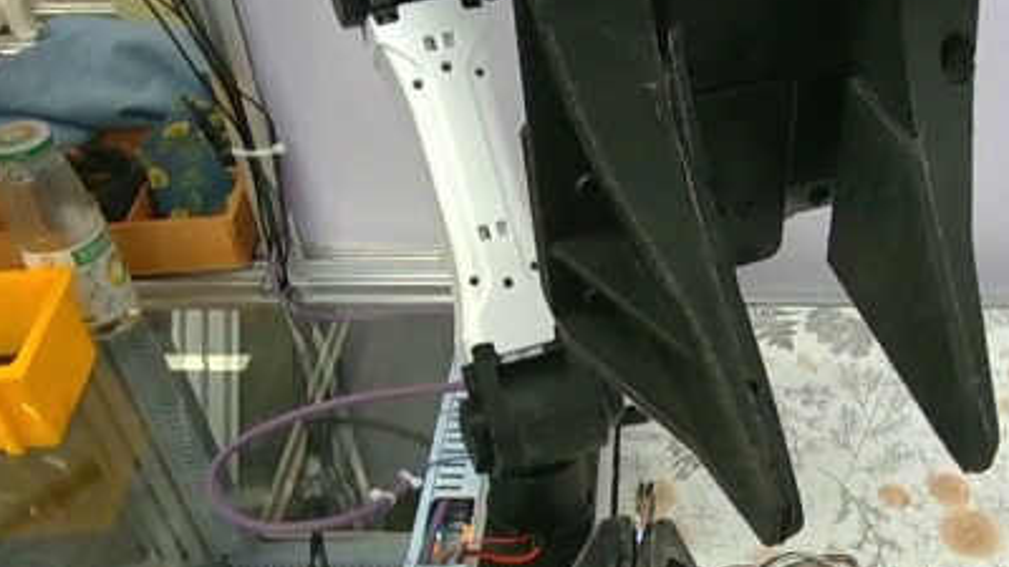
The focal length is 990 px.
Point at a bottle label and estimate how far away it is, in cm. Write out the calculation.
Position in the image: (69, 243)
Opposite edges: (68, 250), (105, 327)
Size in pixels = sqrt((105 - 68)^2 + (327 - 250)^2) = 85 px
Real size: about 6.6 cm
Distance = focal length * real size / size in pixels = 990 * 6.6 / 85 = 76.9 cm
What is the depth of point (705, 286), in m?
0.18
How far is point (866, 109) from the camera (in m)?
0.20
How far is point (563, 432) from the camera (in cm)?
55.2
